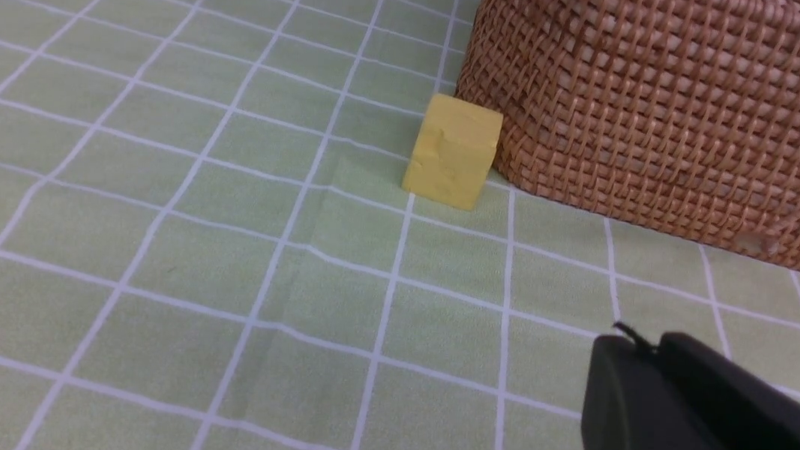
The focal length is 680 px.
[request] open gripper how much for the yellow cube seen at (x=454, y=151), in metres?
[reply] about 0.034 metres
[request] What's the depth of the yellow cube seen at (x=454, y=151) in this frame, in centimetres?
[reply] about 29.2 centimetres
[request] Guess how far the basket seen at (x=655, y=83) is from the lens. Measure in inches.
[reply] about 11.1 inches
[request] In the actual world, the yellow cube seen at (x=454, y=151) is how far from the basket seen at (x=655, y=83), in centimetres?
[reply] about 8.7 centimetres
